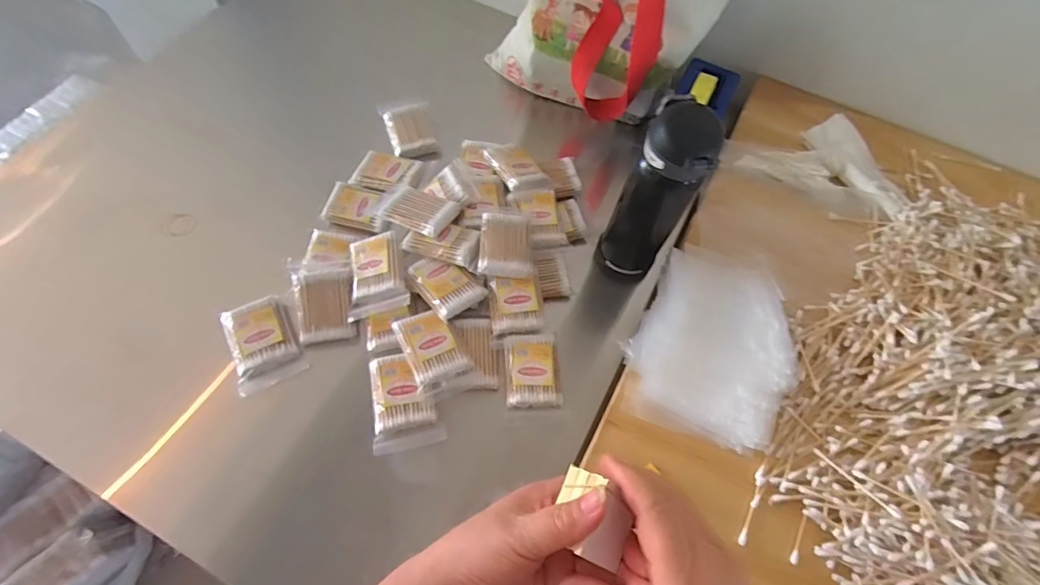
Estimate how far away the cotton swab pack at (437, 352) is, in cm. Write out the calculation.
Opposite edges: (418, 314), (451, 388)
Actual size: about 8.2 cm
Size in the image = sqrt((451 - 418)^2 + (388 - 314)^2) = 81 px
Focal length: about 480 px
Depth = focal length * actual size / size in the image = 480 * 8.2 / 81 = 48.6 cm
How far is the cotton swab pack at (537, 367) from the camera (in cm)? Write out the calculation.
Opposite edges: (533, 335), (533, 408)
Actual size: about 7.5 cm
Size in the image = 408 - 335 = 73 px
Depth = focal length * actual size / size in the image = 480 * 7.5 / 73 = 49.3 cm
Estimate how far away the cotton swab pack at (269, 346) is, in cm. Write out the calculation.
Opposite edges: (245, 304), (274, 384)
Actual size: about 8.7 cm
Size in the image = sqrt((274 - 245)^2 + (384 - 304)^2) = 85 px
Depth = focal length * actual size / size in the image = 480 * 8.7 / 85 = 49.1 cm
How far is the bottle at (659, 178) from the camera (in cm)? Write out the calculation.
Opposite edges: (700, 104), (627, 277)
Actual size: about 18.5 cm
Size in the image = sqrt((700 - 627)^2 + (277 - 104)^2) = 188 px
Depth = focal length * actual size / size in the image = 480 * 18.5 / 188 = 47.2 cm
